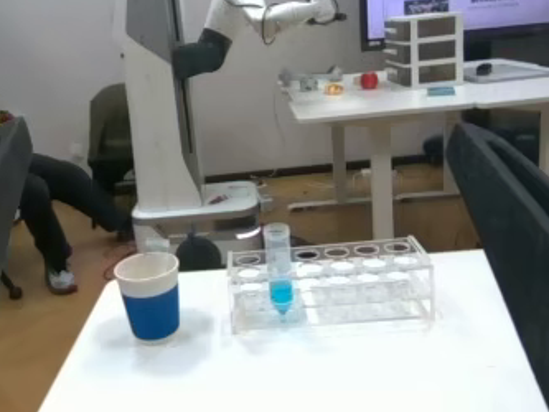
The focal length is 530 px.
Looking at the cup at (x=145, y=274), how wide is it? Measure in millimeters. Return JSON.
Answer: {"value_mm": 66}
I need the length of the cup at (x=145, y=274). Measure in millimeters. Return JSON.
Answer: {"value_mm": 104}
